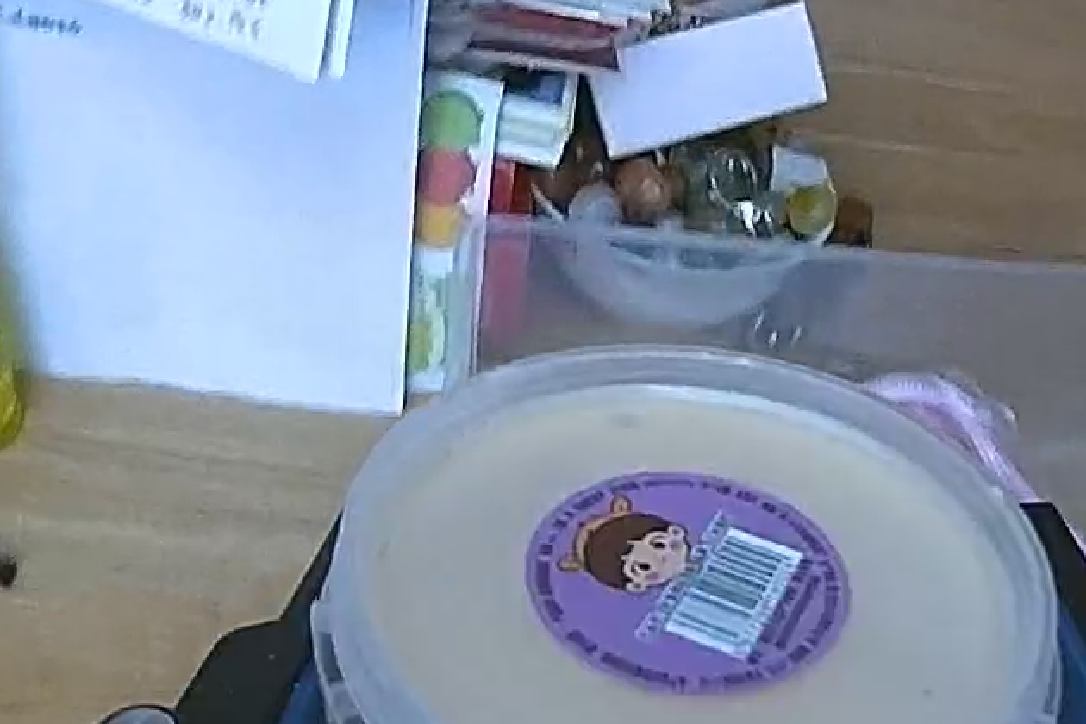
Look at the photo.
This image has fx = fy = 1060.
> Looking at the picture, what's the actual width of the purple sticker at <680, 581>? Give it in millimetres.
28 millimetres
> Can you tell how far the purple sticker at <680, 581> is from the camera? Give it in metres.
0.089 metres
